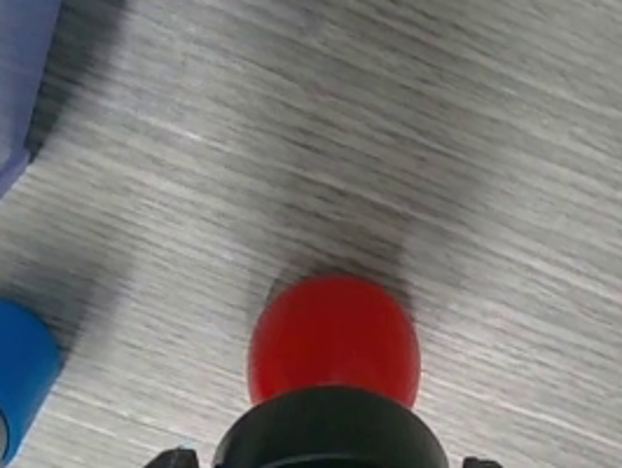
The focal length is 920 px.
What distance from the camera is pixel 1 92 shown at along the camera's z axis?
146mm

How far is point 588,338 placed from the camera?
0.196 meters

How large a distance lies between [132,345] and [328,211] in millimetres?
53

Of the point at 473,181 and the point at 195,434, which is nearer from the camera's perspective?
the point at 473,181

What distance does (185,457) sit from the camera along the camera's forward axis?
134 millimetres

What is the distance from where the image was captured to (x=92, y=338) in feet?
0.661

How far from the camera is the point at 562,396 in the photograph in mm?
201

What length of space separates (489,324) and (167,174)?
2.92 inches

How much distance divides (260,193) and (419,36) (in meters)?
0.043

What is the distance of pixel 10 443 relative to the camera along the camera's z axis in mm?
172

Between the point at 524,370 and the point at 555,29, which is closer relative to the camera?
the point at 555,29

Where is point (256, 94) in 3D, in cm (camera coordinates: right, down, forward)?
(-1.0, -2.6, 18.1)

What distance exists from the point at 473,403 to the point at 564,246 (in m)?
0.041

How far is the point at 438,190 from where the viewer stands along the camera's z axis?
0.610 feet

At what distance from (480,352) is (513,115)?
0.169 feet

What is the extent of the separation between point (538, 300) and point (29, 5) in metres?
0.113

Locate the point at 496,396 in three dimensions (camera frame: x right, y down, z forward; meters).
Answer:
(0.042, 0.037, 0.202)

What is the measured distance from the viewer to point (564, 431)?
20.4 cm

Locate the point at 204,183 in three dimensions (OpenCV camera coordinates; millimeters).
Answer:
(-21, -10, 188)

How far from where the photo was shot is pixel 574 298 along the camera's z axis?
0.192 m

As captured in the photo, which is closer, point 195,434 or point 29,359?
point 29,359
